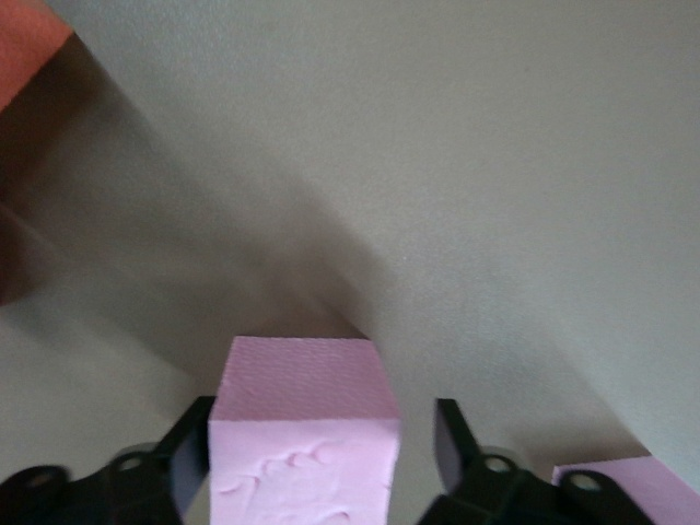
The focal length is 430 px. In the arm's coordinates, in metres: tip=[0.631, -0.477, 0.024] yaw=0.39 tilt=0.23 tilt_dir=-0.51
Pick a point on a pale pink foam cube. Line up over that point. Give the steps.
Pale pink foam cube: pixel (304, 423)
Going straight down, the gripper lands at: (326, 427)
Offset right in the image ≈ -0.008 m
Offset up in the image ≈ 0.022 m
Image right, in the arm's axes = (cos(yaw), sin(yaw)) = (cos(0.39), sin(0.39)) = (0.925, 0.380)
Image up, in the arm's axes = (-sin(yaw), cos(yaw)) = (-0.380, 0.925)
Move = offset right × image right + offset up × image up = -0.008 × (0.925, 0.380) + 0.022 × (-0.380, 0.925) = (-0.016, 0.017) m
New position = tip + move = (0.631, -0.477) + (-0.016, 0.017) = (0.615, -0.460) m
Distance to move = √((-0.016)² + 0.017²) = 0.023 m
Lined up before moving (within 0.02 m)? 0.023 ≥ 0.02, so no
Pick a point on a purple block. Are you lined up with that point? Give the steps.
Purple block: pixel (669, 502)
Going straight down, the gripper lands at: (326, 427)
Offset right in the image ≈ 0.166 m
Offset up in the image ≈ -0.066 m
Image right, in the arm's axes = (cos(yaw), sin(yaw)) = (cos(0.39), sin(0.39)) = (0.925, 0.380)
Image up, in the arm's axes = (-sin(yaw), cos(yaw)) = (-0.380, 0.925)
Move = offset right × image right + offset up × image up = 0.166 × (0.925, 0.380) + (-0.066) × (-0.380, 0.925) = (0.179, 0.002) m
New position = tip + move = (0.631, -0.477) + (0.179, 0.002) = (0.810, -0.475) m
Distance to move = √(0.179² + 0.002²) = 0.179 m
Lined up (within 0.02 m)? 0.179 ≥ 0.02, so no
